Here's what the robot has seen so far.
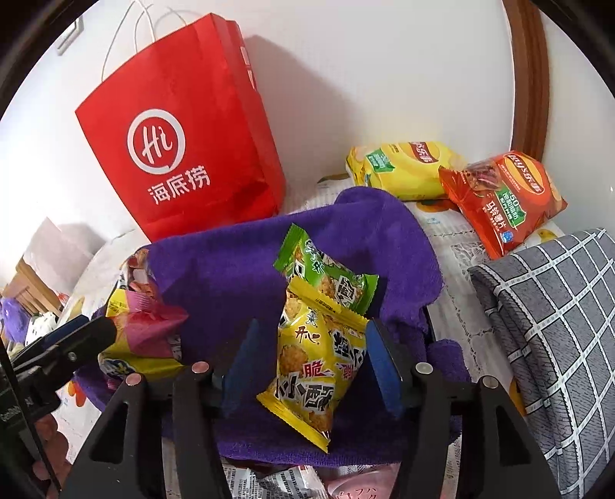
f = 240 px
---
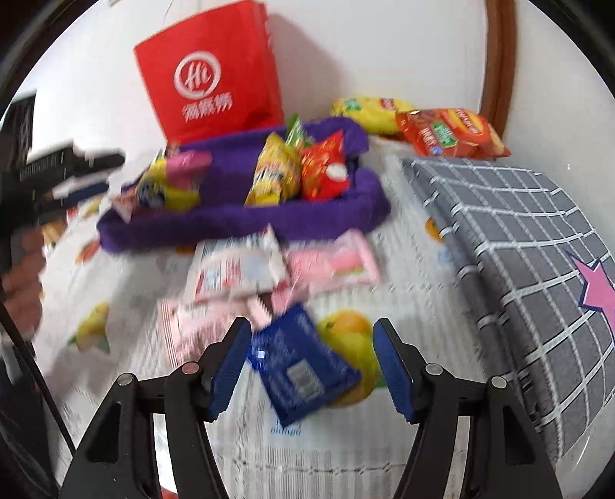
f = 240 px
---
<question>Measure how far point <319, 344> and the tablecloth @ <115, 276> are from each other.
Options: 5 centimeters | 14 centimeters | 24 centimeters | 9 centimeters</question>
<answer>24 centimeters</answer>
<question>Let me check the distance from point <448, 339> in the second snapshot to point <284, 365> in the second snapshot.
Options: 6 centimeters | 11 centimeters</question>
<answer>11 centimeters</answer>
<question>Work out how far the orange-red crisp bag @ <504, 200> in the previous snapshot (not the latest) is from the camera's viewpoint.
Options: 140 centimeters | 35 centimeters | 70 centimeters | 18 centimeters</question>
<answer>18 centimeters</answer>
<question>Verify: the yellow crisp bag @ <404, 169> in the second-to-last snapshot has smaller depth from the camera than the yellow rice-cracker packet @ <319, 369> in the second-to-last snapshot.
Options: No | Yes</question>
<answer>No</answer>
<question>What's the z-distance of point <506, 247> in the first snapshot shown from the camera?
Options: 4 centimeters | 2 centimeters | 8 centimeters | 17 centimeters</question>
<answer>17 centimeters</answer>
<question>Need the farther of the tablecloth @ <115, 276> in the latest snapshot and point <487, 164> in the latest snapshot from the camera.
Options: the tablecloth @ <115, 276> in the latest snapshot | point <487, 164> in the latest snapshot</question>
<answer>point <487, 164> in the latest snapshot</answer>
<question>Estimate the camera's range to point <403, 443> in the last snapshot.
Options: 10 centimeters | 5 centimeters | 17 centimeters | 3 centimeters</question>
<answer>10 centimeters</answer>
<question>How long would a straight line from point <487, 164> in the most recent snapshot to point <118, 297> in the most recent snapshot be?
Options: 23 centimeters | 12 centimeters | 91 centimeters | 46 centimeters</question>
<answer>46 centimeters</answer>
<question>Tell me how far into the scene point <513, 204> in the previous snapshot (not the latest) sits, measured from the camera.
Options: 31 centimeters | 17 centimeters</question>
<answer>17 centimeters</answer>
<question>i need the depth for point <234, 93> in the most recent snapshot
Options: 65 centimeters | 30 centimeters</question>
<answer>30 centimeters</answer>
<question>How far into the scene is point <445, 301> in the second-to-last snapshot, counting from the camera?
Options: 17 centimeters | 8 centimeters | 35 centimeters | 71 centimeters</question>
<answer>17 centimeters</answer>
